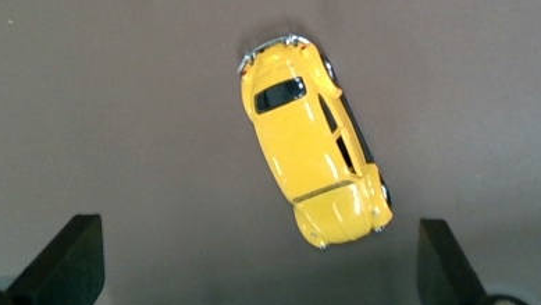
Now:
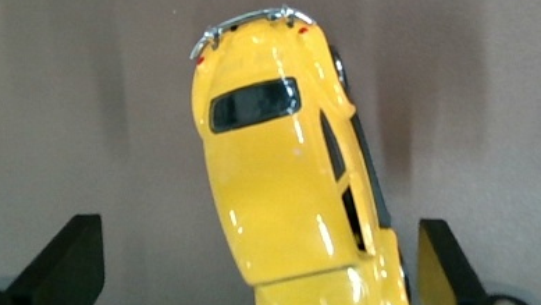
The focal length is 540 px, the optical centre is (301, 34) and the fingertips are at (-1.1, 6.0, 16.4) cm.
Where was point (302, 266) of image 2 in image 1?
[320, 184]
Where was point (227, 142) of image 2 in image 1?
[266, 119]
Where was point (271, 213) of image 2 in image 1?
[297, 157]
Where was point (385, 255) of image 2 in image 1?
[371, 179]
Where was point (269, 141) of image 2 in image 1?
[290, 115]
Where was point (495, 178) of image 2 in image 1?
[436, 124]
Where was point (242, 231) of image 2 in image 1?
[281, 169]
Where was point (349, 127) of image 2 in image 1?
[338, 101]
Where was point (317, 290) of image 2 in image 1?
[331, 201]
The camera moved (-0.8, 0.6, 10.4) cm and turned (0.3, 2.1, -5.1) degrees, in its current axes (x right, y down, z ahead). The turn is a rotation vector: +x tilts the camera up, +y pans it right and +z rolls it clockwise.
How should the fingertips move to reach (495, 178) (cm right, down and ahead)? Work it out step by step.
In image 1: (436, 124)
Lens distortion: small
With the camera's turn undone = (436, 124) rotated by (-0.3, -2.1, 5.1) degrees = (407, 137)
Disparity in x = 407 - 495 = -88 px
Pixels from centre = 407 - 301 = 106 px
Depth = (focal length × move right - pixels from centre × move ahead) / disparity = (540 × (-0.8) - 106 × 10.4) / (-88) = (-432 - 1102.4) / (-88) = -1534.4 / (-88) = 17.4 cm
Right of the camera = (x - centre x) × depth / focal length = (495 - 301) × 17.4 / 540 = 6.3 cm
Down from the camera = (y - centre y) × depth / focal length = (178 - 34) × 17.4 / 540 = 4.6 cm
Offset = (right, down, depth) - fingertips = (6.3, 4.6, 17.4) - (-1.1, 6.0, 16.4) = (7.4, -1.4, 1.0) cm
Would the fingertips close on that exact spot? no
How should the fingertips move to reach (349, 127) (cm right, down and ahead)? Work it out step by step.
In image 1: (338, 101)
Lens distortion: small
With the camera's turn undone = (338, 101) rotated by (-0.3, -2.1, 5.1) degrees = (312, 106)
Disparity in x = 312 - 349 = -37 px
Pixels from centre = 312 - 301 = 11 px
Depth = (focal length × move right - pixels from centre × move ahead) / disparity = (540 × (-0.8) - 11 × 10.4) / (-37) = (-432 - 114.4) / (-37) = -546.4 / (-37) = 14.8 cm
Right of the camera = (x - centre x) × depth / focal length = (349 - 301) × 14.8 / 540 = 1.3 cm
Down from the camera = (y - centre y) × depth / focal length = (127 - 34) × 14.8 / 540 = 2.5 cm
Offset = (right, down, depth) - fingertips = (1.3, 2.5, 14.8) - (-1.1, 6.0, 16.4) = (2.4, -3.5, -1.6) cm
Would the fingertips close on that exact spot? no
